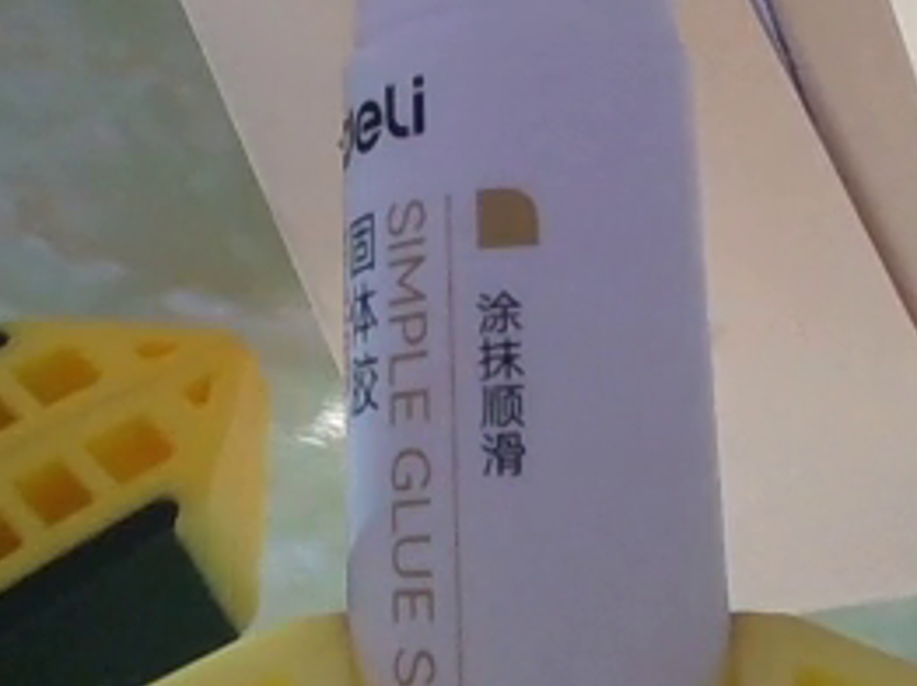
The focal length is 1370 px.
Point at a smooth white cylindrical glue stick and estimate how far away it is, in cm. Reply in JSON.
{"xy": [537, 565], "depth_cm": 8.0}
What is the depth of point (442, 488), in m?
0.082
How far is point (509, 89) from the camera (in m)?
0.088
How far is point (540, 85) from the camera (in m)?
0.088
